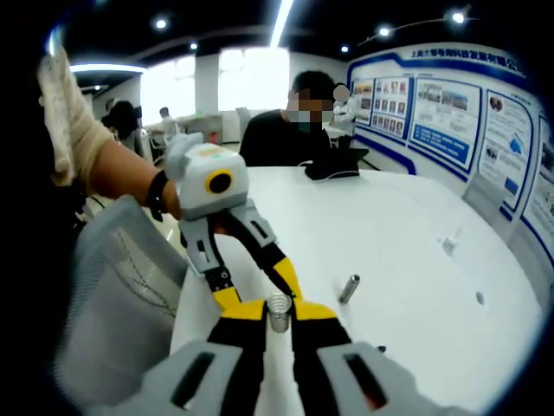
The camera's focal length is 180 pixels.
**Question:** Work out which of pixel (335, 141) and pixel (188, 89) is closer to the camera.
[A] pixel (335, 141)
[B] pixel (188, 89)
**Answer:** [A]

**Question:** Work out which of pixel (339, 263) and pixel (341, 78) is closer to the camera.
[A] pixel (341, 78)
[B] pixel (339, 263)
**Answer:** [B]

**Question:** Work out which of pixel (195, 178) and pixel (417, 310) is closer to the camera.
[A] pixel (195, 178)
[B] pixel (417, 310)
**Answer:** [A]

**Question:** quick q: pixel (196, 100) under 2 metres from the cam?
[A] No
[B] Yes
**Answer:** [A]

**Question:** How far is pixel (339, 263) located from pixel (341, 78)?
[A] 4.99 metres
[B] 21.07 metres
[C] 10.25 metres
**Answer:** [A]

